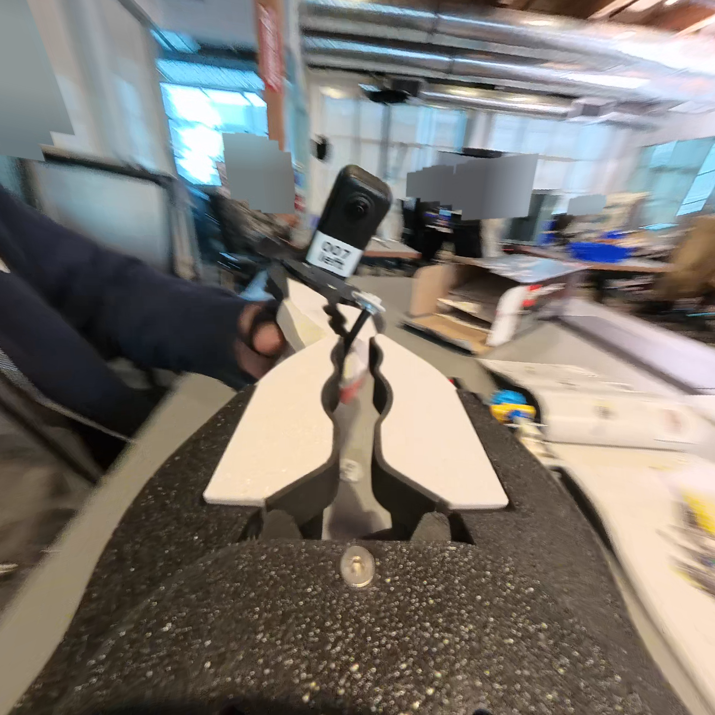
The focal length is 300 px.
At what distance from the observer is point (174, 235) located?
703 mm

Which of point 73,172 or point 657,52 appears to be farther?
point 657,52

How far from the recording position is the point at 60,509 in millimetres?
190

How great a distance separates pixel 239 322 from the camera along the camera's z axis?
10.82 inches

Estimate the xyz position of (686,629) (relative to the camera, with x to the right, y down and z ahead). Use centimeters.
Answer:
(16.3, 13.5, 14.9)

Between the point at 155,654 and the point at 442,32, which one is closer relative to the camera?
the point at 155,654

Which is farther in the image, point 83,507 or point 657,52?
point 657,52

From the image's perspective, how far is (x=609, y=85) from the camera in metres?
4.485

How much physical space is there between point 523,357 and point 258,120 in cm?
601.9

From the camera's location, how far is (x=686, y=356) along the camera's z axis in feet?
1.517

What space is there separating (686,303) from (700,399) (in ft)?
13.392

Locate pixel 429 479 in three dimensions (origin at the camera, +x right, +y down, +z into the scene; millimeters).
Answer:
(16, 28, 68)

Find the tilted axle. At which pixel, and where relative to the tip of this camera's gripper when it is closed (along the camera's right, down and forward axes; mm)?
[354,334], offset (-1, -2, 3)

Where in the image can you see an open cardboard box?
[456,309]

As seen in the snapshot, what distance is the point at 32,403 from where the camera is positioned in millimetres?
219

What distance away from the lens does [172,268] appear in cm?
71.0

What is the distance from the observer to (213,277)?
3.632 metres

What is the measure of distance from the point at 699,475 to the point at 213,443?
330 mm

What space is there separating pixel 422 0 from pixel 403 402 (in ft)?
17.160
